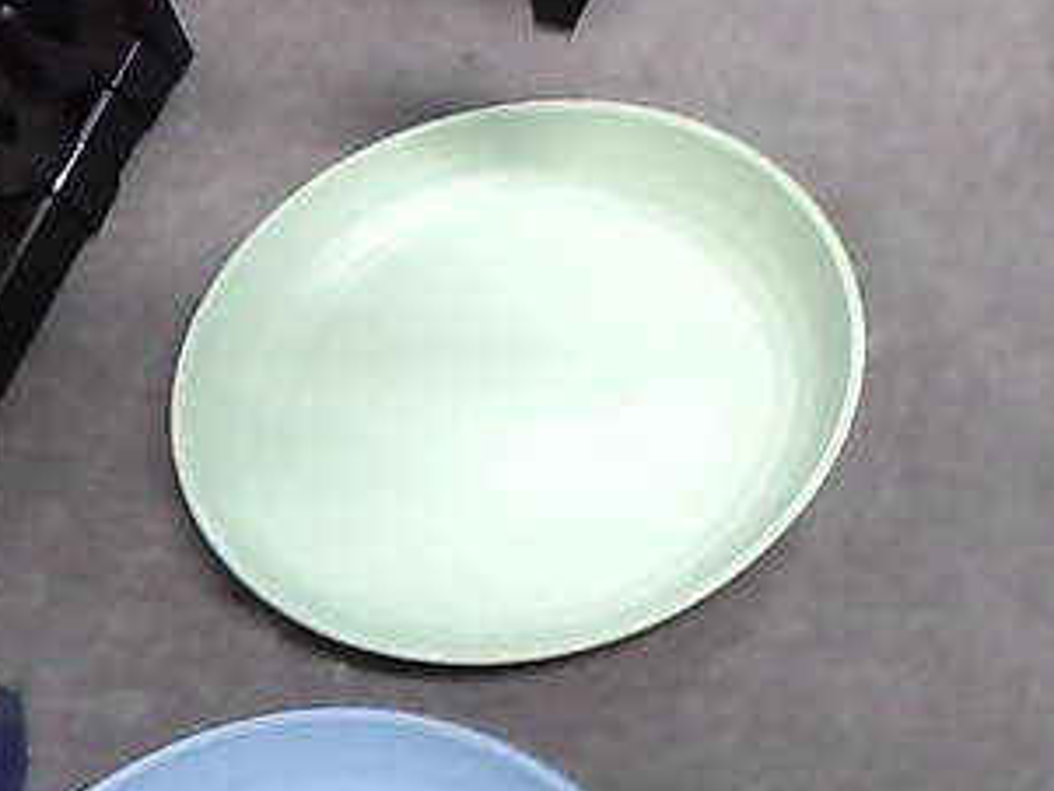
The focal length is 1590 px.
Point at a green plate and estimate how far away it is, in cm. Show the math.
Position in the image: (523, 372)
Endpoints: (187, 492), (848, 272)
Size in pixels = √((848 - 187)² + (492 - 272)²) = 697 px
Physical size ≈ 20.0 cm
Depth = focal length · physical size / size in pixels = 1590 · 20.0 / 697 = 45.6 cm
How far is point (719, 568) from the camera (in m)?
0.416
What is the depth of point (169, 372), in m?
0.504
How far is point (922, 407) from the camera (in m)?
0.448
